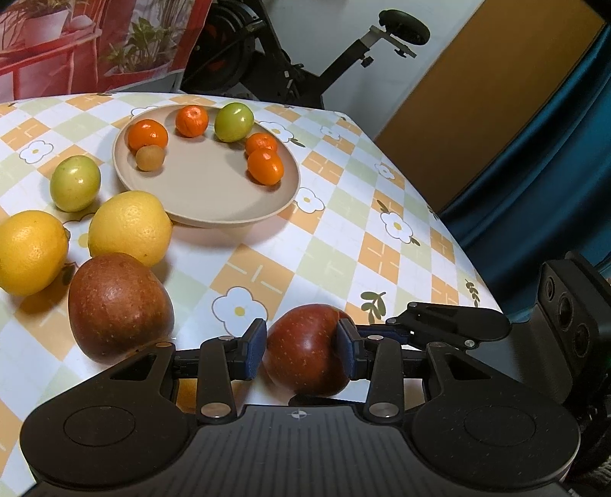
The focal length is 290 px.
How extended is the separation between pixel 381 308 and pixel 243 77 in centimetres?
127.0

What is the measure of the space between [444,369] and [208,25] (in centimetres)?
142.9

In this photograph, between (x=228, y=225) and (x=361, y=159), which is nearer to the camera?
(x=228, y=225)

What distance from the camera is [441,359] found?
0.270ft

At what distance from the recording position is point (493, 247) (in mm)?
605

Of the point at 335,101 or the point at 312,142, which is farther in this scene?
the point at 335,101

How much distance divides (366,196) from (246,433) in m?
0.381

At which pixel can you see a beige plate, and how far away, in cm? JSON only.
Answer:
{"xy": [214, 199], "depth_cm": 26.0}

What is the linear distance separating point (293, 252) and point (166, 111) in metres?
0.223

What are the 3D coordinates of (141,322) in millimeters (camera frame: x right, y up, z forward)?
(-77, -31, 122)

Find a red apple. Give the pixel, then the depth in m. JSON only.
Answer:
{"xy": [305, 351], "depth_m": 0.141}

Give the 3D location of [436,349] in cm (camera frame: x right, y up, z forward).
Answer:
(5.0, -3.3, 9.3)

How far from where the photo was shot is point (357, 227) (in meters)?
0.340

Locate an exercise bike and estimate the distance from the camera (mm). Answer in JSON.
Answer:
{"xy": [290, 69], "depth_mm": 839}

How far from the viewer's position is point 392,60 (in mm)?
1059

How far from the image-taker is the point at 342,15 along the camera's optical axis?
3.181ft

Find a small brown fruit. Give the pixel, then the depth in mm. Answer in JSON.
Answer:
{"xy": [150, 158], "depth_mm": 230}

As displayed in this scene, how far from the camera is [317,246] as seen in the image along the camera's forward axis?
291 millimetres

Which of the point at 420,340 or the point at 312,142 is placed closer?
the point at 420,340

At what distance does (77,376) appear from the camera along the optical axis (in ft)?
0.423

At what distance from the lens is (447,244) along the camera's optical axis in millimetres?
432

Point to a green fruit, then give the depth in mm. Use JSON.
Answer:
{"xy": [75, 182], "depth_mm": 165}
